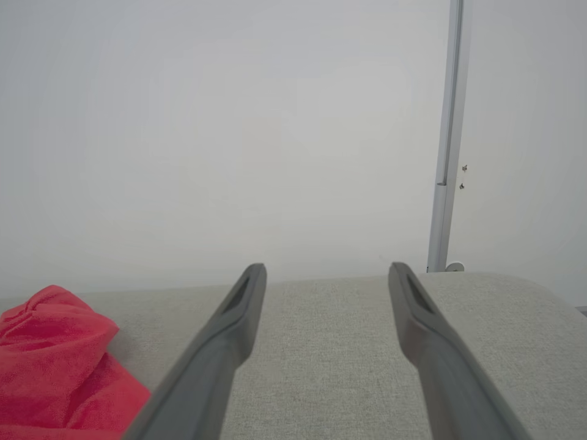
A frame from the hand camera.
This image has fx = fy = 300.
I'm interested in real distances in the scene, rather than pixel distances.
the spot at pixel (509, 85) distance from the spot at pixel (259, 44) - 18.1 in.
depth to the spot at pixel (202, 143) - 21.5 in.
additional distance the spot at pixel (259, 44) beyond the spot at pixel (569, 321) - 6.4 in.
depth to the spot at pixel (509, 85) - 20.6 in.
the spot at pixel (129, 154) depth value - 21.9 in.
